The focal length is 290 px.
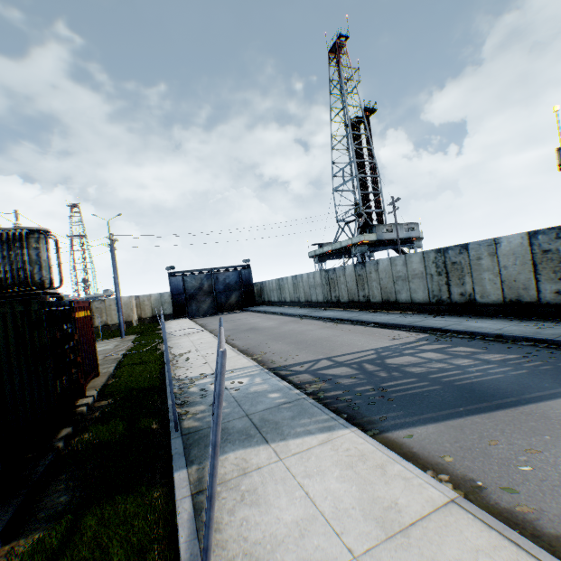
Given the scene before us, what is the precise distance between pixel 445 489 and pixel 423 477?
0.93ft

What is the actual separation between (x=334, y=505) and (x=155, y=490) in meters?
2.68

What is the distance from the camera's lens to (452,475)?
12.8 ft

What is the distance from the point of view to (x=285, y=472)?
4.09 meters

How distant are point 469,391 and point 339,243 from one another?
3204cm

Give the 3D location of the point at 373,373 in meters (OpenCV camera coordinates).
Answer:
(2.64, 2.66, 8.21)

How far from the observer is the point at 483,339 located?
1018cm

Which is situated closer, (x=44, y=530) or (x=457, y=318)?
(x=44, y=530)

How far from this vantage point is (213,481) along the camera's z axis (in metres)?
2.37

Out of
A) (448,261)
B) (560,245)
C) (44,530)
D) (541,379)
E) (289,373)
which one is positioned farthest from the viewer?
(448,261)

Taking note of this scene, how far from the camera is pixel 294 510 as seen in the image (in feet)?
11.1

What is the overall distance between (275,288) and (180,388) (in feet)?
92.1

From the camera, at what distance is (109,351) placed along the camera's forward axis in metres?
17.3

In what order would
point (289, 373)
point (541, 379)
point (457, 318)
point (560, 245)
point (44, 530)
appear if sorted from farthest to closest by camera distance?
point (457, 318)
point (560, 245)
point (289, 373)
point (541, 379)
point (44, 530)

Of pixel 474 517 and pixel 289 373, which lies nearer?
pixel 474 517

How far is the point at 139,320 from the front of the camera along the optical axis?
116 feet

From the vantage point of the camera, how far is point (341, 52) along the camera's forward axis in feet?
132

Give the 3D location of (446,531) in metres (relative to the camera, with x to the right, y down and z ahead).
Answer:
(1.65, 2.51, 2.88)

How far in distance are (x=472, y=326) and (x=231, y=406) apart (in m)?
10.0

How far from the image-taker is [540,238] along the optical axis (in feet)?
36.0

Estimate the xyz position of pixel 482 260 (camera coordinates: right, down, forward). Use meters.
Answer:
(9.07, -0.87, 12.98)

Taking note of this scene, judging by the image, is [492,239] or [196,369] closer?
[196,369]

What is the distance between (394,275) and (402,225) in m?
20.1
